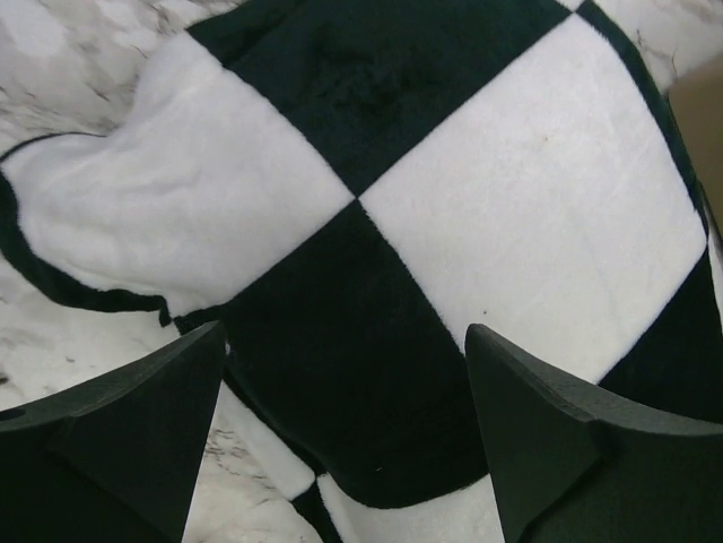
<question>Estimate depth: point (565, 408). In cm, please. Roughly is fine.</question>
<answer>~8 cm.</answer>
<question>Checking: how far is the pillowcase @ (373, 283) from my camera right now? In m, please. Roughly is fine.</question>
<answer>~0.19 m.</answer>
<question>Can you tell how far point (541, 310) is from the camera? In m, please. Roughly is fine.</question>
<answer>~0.20 m.</answer>
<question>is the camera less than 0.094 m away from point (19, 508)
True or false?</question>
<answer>True.</answer>
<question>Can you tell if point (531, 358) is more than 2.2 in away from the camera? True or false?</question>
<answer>True.</answer>
